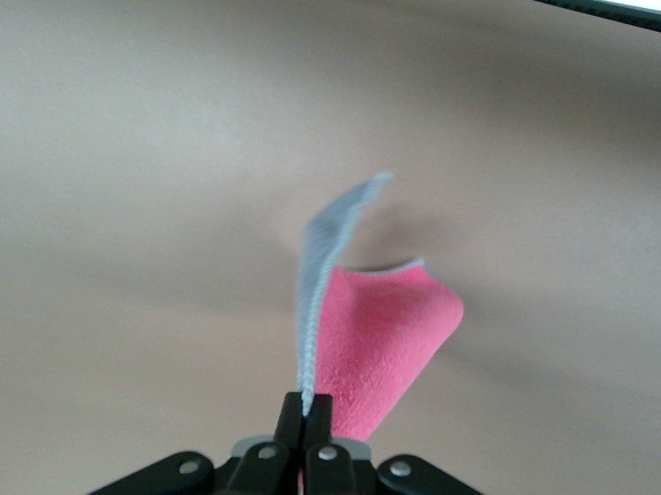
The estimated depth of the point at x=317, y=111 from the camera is 44.3 cm.
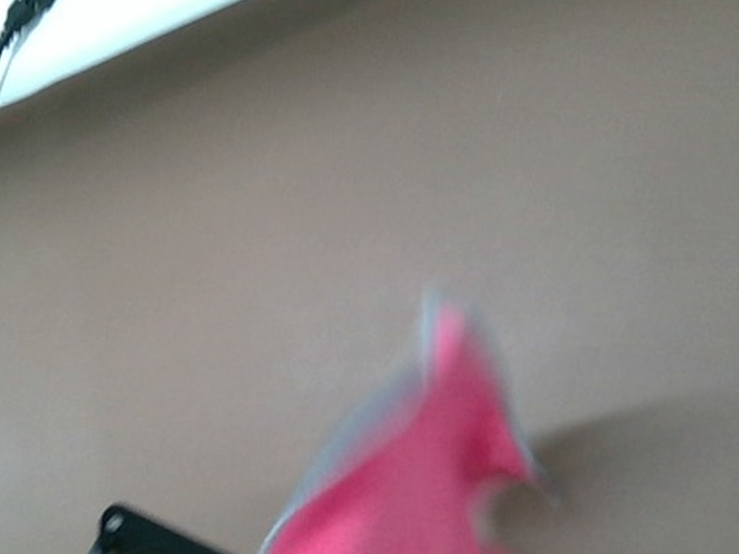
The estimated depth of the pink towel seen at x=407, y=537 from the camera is 24.3 cm.
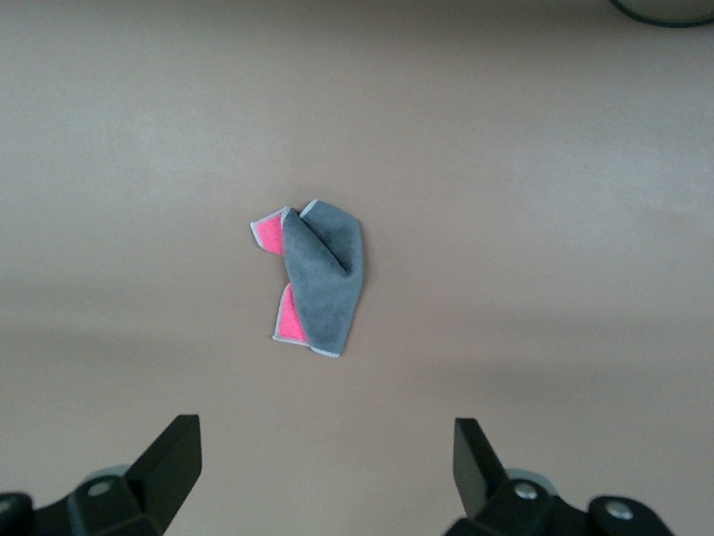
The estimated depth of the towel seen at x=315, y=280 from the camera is 55.8 cm.
